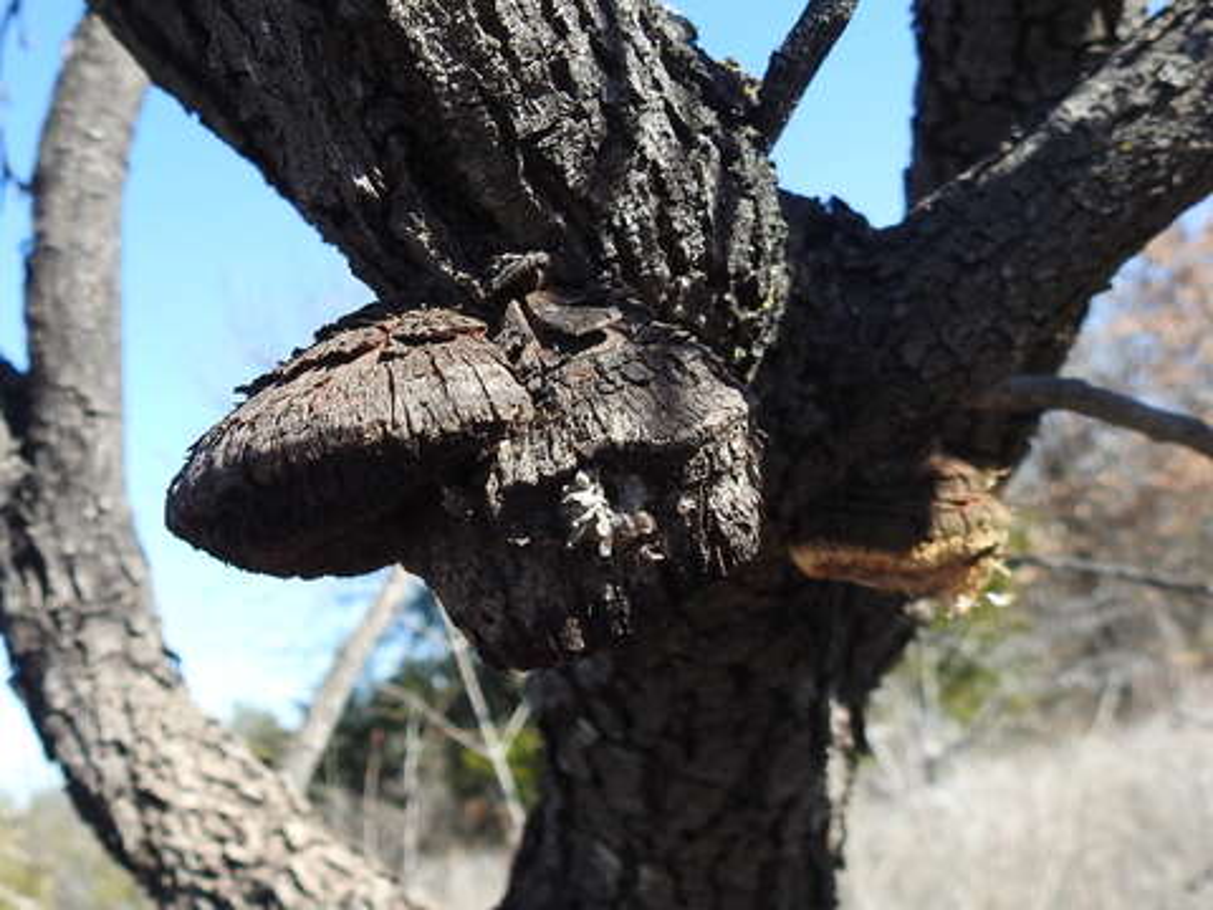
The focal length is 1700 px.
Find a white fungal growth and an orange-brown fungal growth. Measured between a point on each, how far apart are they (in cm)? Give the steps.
White fungal growth: at (602, 519), depth ≈ 63.0 cm
Orange-brown fungal growth: at (911, 532), depth ≈ 80.8 cm
Gap across the image ≈ 14.7 cm
Depth gap = 80.8 − 63.0 = 17.8 cm
Distance = √(gap across the image² + depth gap²) = √(14.7² + 17.8²) = 23.1 cm
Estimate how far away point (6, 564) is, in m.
1.026
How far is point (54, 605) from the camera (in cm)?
101.3
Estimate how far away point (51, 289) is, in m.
1.108
